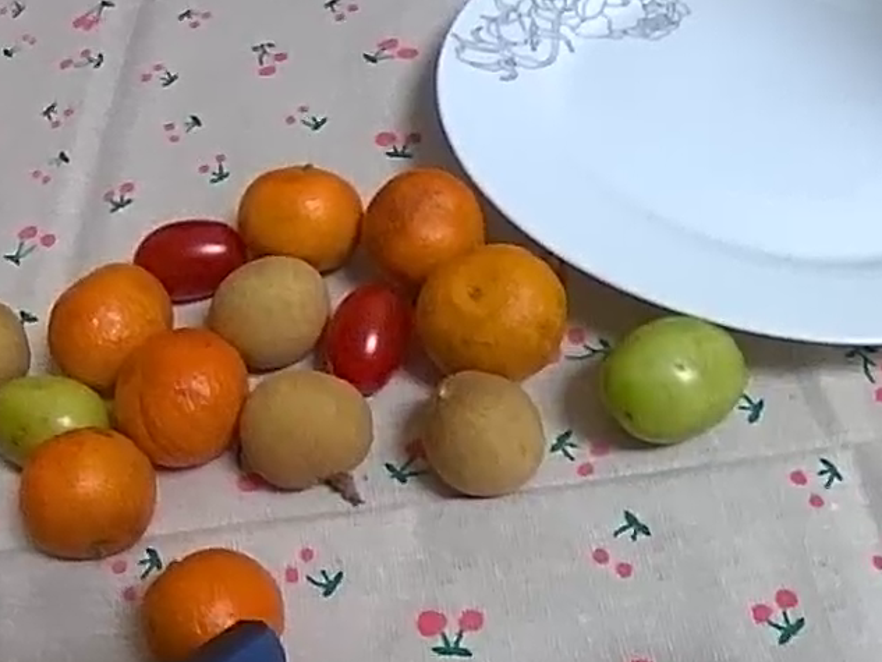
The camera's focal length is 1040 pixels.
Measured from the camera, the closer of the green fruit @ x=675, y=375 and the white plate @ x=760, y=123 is the green fruit.
